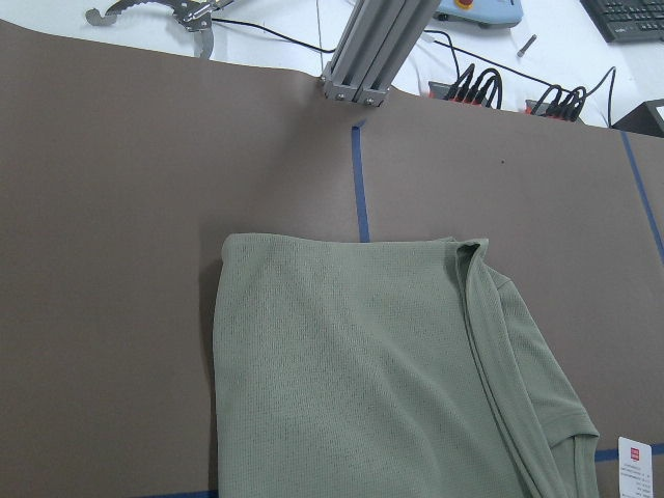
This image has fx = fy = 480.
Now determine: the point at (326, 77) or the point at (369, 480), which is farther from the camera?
The point at (326, 77).

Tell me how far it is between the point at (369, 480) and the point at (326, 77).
389 mm.

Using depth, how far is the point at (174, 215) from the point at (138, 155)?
66 mm.

